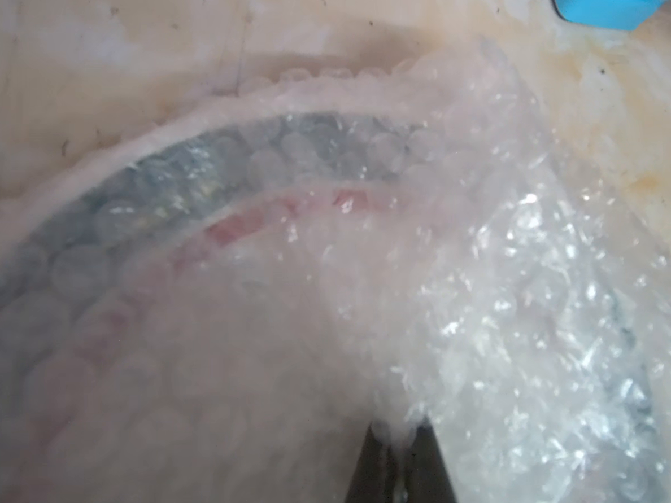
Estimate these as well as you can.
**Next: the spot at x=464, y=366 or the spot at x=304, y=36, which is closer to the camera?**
spot at x=464, y=366

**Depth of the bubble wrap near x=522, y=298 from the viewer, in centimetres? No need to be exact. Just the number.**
10

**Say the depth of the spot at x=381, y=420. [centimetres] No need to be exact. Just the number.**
9

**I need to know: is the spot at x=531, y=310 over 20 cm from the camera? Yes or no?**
No

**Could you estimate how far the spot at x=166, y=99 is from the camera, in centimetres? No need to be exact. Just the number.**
10

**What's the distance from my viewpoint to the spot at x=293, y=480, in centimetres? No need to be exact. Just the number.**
9

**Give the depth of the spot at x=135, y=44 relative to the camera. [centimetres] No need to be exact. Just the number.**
10

